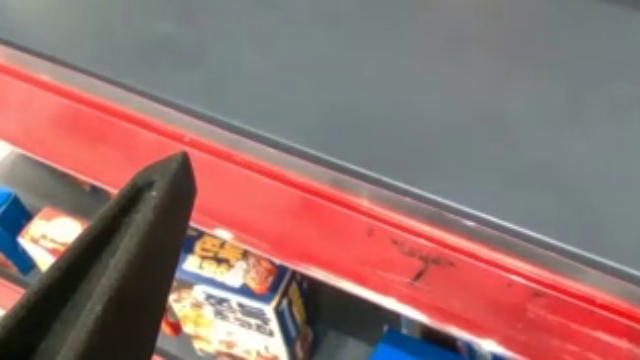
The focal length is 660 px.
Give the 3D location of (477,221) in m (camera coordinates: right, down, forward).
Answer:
(0.061, 0.016, 0.251)

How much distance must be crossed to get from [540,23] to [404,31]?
0.066 meters

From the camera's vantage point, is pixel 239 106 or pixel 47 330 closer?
pixel 47 330

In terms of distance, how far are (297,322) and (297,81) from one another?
320 mm

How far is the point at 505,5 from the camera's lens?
32.2 centimetres

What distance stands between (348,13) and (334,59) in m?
0.032

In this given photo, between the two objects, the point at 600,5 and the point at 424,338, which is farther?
the point at 424,338

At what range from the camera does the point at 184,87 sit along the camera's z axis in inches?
11.80

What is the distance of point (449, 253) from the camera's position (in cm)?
26.3

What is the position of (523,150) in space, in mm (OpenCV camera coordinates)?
(85, -12, 269)

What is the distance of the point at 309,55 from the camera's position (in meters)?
0.307

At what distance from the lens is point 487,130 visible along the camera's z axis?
0.905ft

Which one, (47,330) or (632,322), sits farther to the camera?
(632,322)

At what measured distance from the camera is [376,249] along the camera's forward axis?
0.281m

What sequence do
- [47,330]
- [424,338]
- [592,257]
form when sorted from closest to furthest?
[47,330] → [592,257] → [424,338]

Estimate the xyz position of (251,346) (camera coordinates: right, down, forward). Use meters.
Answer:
(-0.058, 0.145, 0.585)

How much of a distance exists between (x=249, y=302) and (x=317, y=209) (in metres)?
0.257

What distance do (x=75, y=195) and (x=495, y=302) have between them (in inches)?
21.27

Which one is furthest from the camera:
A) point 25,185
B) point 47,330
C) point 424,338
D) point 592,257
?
point 25,185

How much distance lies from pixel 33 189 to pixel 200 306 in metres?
0.257

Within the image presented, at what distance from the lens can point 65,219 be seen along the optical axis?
26.19 inches

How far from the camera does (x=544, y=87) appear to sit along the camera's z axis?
288 mm

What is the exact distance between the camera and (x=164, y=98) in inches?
11.70
